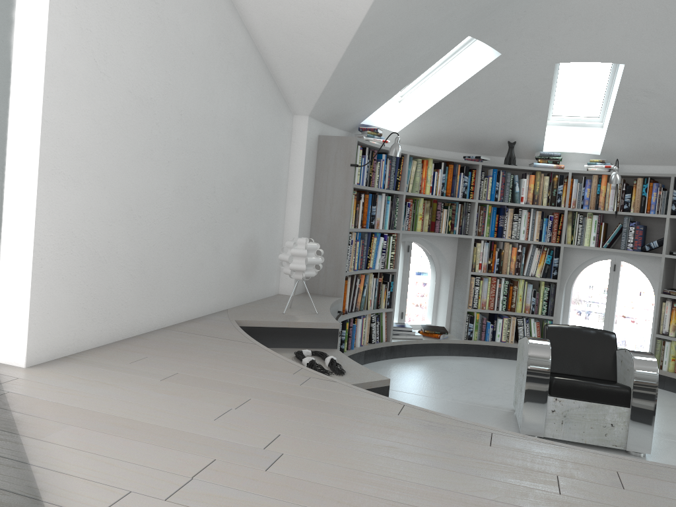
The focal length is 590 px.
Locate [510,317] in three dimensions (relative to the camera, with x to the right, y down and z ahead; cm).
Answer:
(186, 88, 629)

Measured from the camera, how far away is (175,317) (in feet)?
11.1

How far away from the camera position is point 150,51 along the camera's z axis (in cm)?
293

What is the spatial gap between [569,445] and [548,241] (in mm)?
4411

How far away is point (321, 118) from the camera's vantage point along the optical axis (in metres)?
4.95

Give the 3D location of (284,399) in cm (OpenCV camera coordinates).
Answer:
(-21, 63, 227)

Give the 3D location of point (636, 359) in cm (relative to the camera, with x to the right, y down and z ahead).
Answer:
(197, 82, 388)

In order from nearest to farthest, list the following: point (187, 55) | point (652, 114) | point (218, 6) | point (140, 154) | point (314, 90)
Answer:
point (140, 154)
point (187, 55)
point (218, 6)
point (314, 90)
point (652, 114)

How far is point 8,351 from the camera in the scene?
2.38 m

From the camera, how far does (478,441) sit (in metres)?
2.01

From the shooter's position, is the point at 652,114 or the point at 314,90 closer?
the point at 314,90

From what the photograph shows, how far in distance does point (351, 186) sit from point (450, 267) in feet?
6.75

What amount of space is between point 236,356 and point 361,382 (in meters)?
0.74

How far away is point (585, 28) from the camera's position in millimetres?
4921

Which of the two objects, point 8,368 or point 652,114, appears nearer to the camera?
point 8,368

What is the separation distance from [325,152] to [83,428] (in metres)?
3.50

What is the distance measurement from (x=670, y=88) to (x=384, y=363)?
11.6ft

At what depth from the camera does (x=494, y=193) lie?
6.18 m

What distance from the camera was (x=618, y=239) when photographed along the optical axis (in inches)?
239

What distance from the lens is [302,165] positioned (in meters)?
4.77

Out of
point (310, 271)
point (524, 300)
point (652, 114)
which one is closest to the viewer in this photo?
point (310, 271)

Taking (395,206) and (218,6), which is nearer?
(218,6)

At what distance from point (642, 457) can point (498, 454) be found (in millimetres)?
2529
